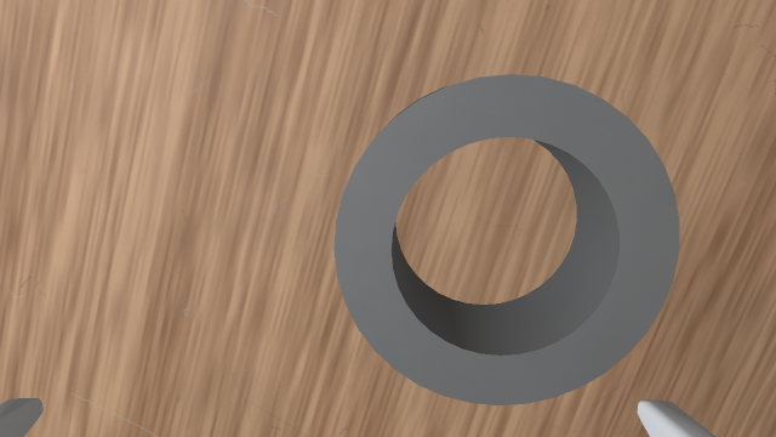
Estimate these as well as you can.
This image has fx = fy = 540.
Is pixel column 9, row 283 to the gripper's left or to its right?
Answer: left
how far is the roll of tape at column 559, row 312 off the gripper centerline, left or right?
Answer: right by 7.3 cm
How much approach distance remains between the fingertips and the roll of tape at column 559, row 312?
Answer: 10.4 cm
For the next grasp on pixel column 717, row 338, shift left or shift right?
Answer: right
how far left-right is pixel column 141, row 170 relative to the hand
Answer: left by 9.7 cm
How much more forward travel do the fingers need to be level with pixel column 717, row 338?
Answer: 13.1 cm
